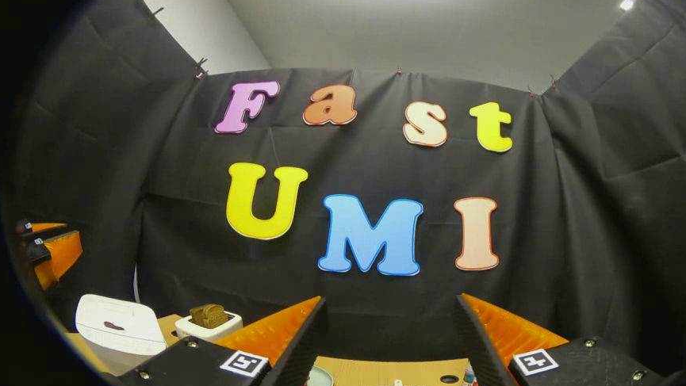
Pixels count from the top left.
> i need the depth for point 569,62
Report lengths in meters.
1.323
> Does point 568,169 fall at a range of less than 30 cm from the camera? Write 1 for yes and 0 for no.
0
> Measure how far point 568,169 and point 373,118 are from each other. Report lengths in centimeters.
86.8
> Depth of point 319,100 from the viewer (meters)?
1.099
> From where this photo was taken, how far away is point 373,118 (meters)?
1.062
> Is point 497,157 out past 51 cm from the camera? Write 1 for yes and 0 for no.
1
